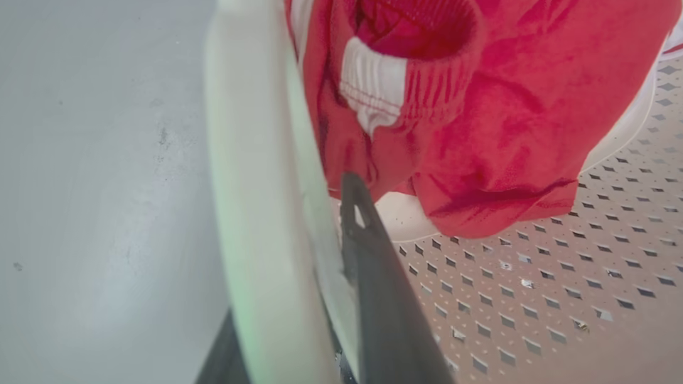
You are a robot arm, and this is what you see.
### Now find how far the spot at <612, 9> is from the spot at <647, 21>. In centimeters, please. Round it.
2 centimeters

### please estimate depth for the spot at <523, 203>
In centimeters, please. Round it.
26 centimeters

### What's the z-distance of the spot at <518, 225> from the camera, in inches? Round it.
11 inches

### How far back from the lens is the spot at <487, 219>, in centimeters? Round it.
26 centimeters

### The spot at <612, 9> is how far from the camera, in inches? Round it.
7 inches

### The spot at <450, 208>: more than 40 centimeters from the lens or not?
no

